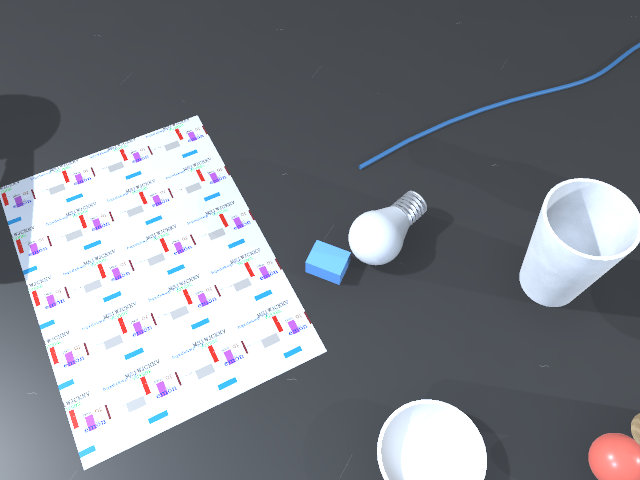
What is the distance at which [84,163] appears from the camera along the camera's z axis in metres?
0.631

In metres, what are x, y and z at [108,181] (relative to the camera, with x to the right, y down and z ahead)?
(-0.209, -0.058, 0.619)

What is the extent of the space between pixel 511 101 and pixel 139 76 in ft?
1.337

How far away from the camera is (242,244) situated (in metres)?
0.582

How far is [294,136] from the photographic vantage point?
2.132 ft

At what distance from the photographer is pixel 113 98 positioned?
0.676 metres

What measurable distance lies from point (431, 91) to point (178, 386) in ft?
1.334

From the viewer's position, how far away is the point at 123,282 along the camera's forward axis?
0.562 meters

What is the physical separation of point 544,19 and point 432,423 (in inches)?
20.10

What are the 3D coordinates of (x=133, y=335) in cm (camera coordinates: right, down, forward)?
(-16.0, 8.2, 53.6)

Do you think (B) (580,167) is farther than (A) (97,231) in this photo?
Yes

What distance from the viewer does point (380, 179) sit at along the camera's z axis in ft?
2.040

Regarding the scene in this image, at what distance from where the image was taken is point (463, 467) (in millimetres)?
474

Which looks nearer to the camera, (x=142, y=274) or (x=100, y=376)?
(x=100, y=376)

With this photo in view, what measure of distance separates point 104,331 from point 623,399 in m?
0.436

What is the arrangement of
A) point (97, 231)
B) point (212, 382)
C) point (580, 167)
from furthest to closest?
point (580, 167)
point (97, 231)
point (212, 382)

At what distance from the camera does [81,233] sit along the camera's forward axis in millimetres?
588

